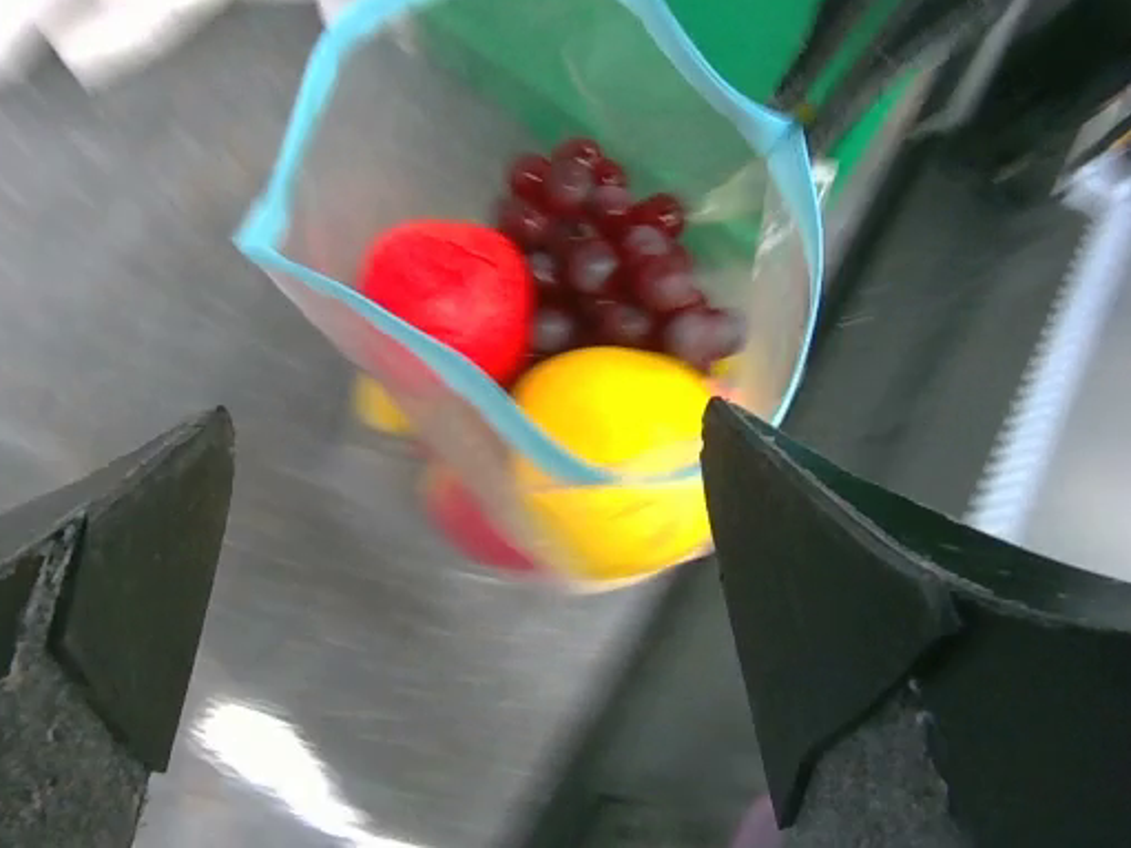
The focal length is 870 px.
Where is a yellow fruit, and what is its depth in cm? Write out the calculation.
Position in the image: (623, 406)
Endpoints: (609, 581), (616, 349)
Size in the image = √((616 − 609)² + (581 − 349)²) = 232 px
Physical size ≈ 7.6 cm
Distance = focal length × physical size / size in the image = 870 × 7.6 / 232 = 28.5 cm
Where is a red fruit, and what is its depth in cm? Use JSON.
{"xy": [662, 211], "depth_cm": 32.0}
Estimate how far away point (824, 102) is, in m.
0.226
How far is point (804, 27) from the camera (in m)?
0.548
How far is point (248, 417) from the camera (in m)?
0.424
